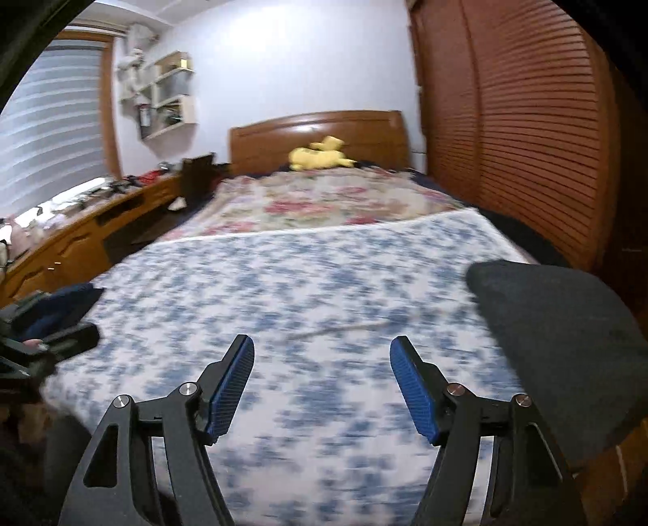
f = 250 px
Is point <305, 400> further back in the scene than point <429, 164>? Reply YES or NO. NO.
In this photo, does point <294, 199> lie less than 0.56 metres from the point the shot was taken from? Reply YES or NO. NO.
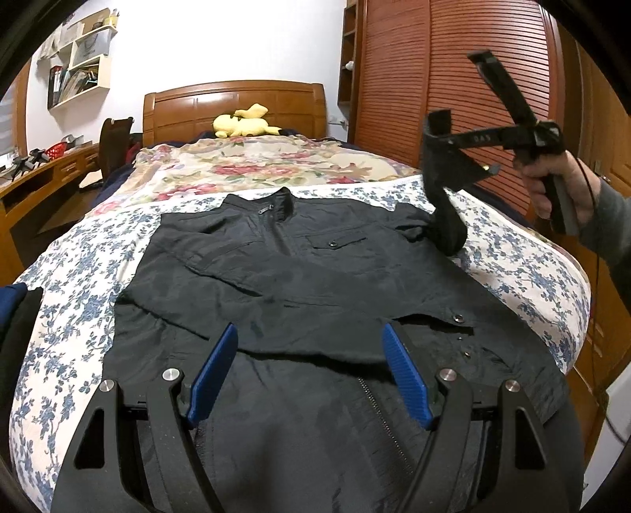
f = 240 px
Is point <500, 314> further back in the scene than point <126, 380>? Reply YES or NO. YES.
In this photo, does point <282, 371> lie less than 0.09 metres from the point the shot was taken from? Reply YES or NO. NO.
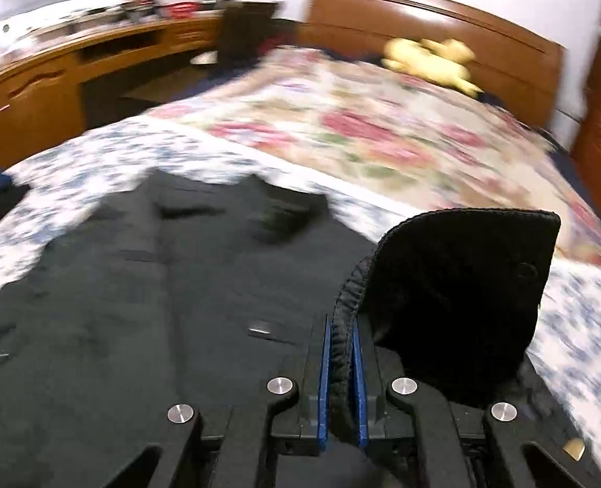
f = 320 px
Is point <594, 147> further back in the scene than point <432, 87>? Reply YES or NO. NO.
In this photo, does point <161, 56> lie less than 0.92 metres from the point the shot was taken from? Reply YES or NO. NO.
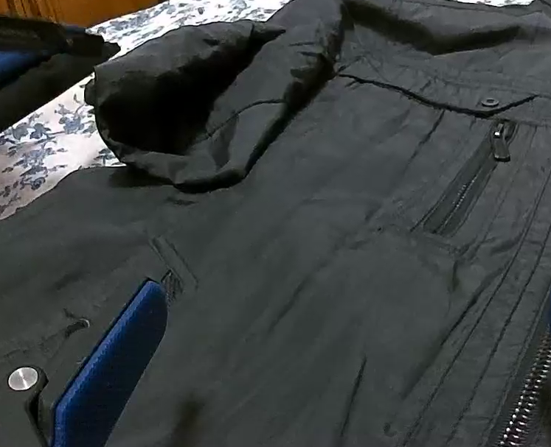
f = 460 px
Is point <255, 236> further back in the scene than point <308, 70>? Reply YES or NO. NO.
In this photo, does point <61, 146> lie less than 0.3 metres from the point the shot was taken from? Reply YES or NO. NO.
